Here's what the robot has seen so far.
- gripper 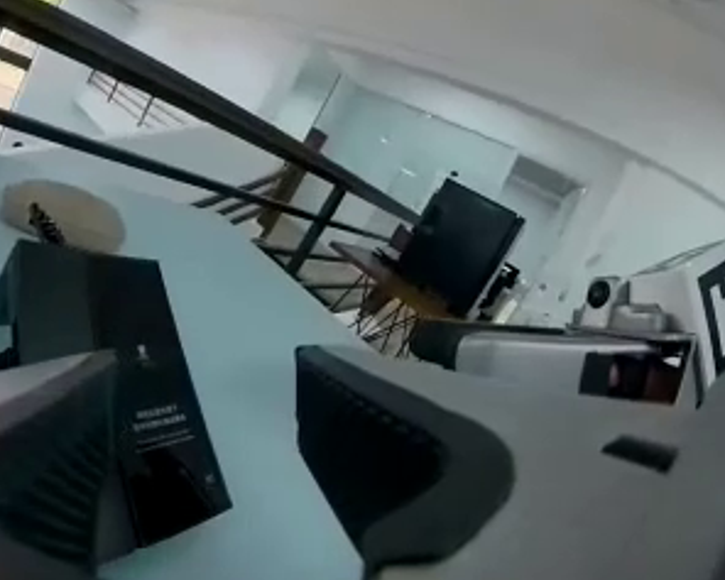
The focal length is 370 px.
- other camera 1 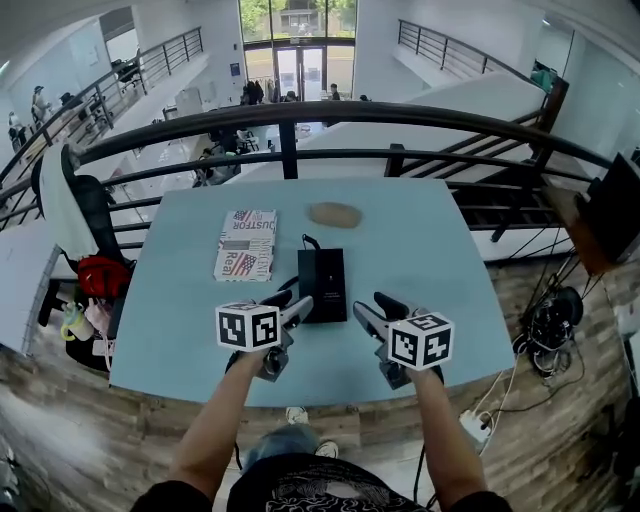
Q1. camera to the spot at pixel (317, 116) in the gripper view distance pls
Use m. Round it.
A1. 4.9 m

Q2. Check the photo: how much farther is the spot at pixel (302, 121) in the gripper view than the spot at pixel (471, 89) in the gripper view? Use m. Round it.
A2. 1.7 m

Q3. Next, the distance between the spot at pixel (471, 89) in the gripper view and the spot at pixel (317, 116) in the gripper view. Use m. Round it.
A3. 2.5 m

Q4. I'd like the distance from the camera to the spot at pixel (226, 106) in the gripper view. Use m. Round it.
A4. 0.8 m

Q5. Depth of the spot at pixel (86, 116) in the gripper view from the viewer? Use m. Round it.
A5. 4.3 m

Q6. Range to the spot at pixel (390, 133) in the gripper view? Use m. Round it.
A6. 5.0 m

